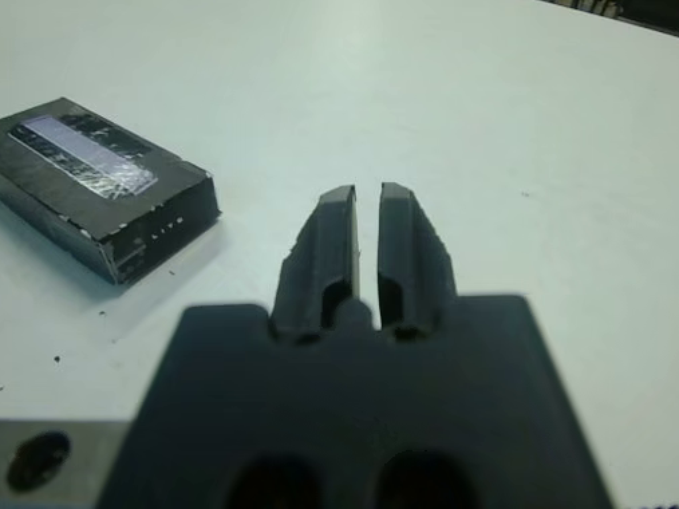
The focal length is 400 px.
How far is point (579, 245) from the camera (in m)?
0.21
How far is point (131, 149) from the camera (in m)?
0.18
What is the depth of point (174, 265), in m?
0.18
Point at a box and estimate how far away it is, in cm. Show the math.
Location: (109, 194)
Endpoints: (44, 235), (122, 129)
Apparent size = sqrt((122 - 44)^2 + (235 - 129)^2) = 132 px
Physical size ≈ 5.9 cm
Depth = focal length * physical size / apparent size = 400 * 5.9 / 132 = 17.9 cm
